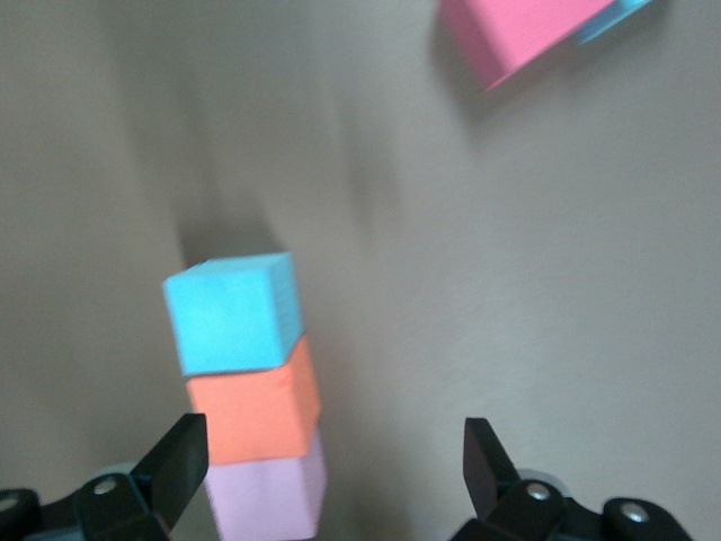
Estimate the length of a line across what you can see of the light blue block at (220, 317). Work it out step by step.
True size ≈ 8.0 cm
Edge pixels: (173, 325), (298, 305)
Size in the image = √((298 − 173)² + (325 − 305)²) = 127 px
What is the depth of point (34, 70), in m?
0.286
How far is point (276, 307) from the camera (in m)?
0.261
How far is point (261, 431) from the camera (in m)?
0.268
